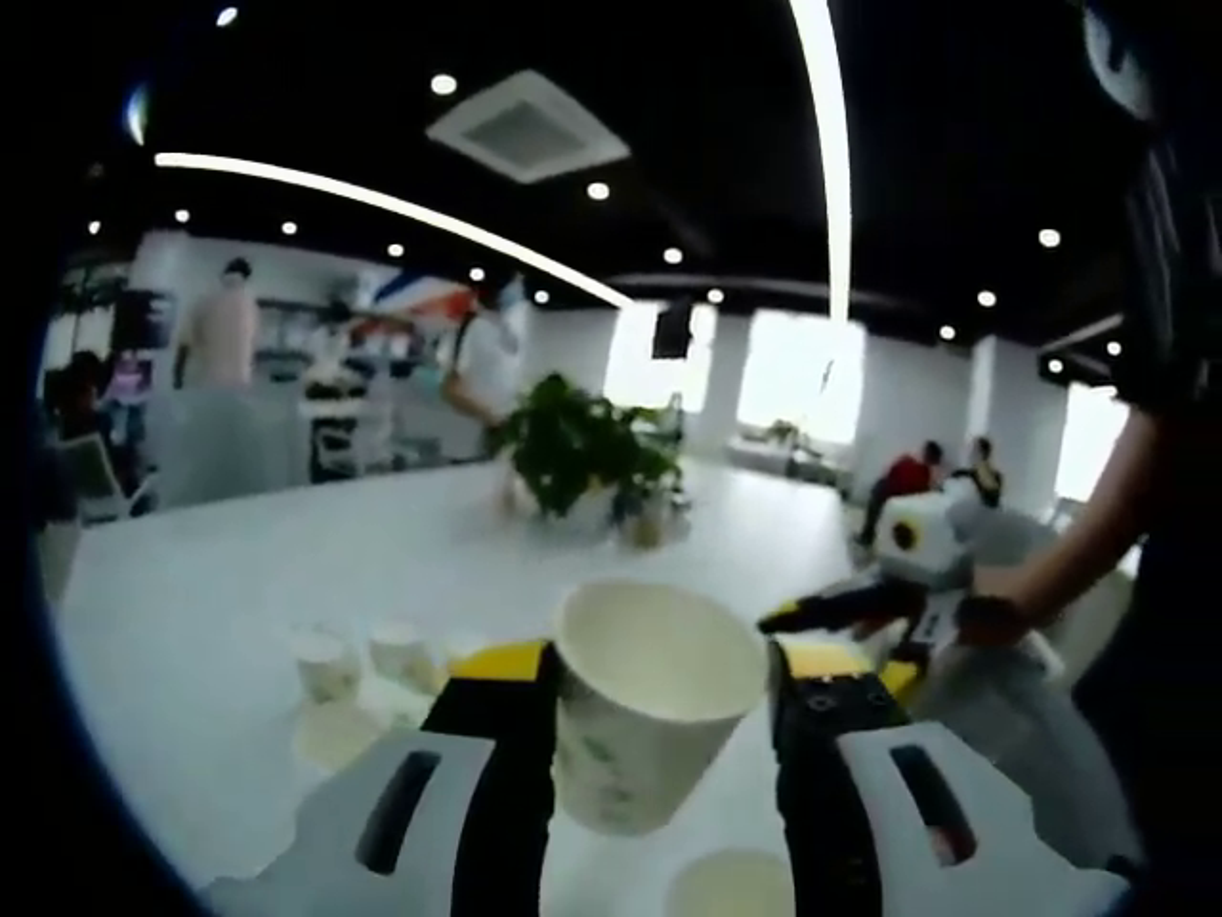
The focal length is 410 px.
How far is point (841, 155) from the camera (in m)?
1.481
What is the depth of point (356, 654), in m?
0.244
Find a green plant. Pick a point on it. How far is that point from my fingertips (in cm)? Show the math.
Where the fingertips would meet: pixel (641, 627), depth ≈ 12.4 cm
Green plant: pixel (569, 444), depth ≈ 71.2 cm
Forward = object depth − fingertip depth = 71.2 − 12.4 = 58.8 cm
Right of the fingertips ≈ -13.8 cm
Down from the fingertips ≈ -9.5 cm
Total distance = √(forward² + right² + down²) = √(58.8² + (-13.8)² + (-9.5)²) = 61.1 cm
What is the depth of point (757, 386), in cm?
515.1
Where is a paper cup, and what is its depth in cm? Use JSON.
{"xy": [634, 635], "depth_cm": 11.9}
